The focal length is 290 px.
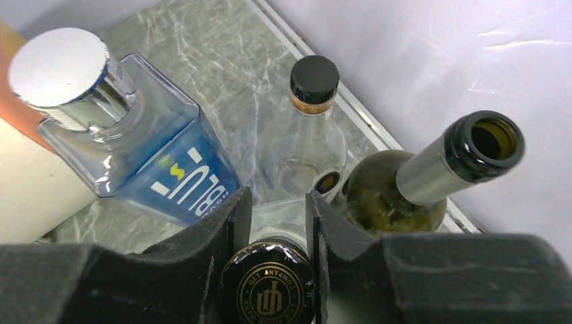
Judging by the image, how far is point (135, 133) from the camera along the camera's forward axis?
12.5 centimetres

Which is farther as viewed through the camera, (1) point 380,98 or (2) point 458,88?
(1) point 380,98

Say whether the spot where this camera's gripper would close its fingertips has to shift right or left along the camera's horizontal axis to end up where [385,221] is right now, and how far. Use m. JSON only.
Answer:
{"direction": "right", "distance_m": 0.068}

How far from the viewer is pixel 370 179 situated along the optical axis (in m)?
0.20

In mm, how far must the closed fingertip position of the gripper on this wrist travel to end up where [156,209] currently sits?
74

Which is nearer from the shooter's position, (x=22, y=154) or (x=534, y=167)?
(x=22, y=154)

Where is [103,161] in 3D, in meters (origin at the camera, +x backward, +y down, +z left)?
(-0.123, 0.000, 0.079)

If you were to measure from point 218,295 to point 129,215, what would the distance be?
1.183 feet

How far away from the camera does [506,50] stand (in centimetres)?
25.9

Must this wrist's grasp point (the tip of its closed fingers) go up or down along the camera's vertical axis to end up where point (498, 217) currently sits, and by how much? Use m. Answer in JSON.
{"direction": "down", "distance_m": 0.057}

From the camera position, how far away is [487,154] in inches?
4.93

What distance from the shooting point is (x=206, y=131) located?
153 millimetres

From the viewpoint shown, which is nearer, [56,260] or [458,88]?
[56,260]

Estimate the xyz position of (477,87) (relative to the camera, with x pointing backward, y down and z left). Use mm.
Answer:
(-304, -77, -195)

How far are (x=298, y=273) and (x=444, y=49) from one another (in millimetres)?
314

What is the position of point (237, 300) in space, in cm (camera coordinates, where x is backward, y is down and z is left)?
(-8.7, 4.2, 1.6)

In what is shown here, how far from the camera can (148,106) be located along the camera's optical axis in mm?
129

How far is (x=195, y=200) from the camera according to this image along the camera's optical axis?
0.20 metres

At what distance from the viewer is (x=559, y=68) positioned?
234mm

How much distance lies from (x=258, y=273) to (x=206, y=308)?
17 mm

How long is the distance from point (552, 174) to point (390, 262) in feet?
1.18

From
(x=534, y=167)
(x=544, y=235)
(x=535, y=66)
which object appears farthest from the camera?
(x=544, y=235)

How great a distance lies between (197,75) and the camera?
0.46m

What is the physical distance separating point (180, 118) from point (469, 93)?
1.014ft

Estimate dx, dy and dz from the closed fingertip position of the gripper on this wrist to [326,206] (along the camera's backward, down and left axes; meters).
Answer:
(0.033, -0.001, -0.020)

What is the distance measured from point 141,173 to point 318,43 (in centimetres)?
43.9

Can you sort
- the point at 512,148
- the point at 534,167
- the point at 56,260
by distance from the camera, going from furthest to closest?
1. the point at 534,167
2. the point at 512,148
3. the point at 56,260
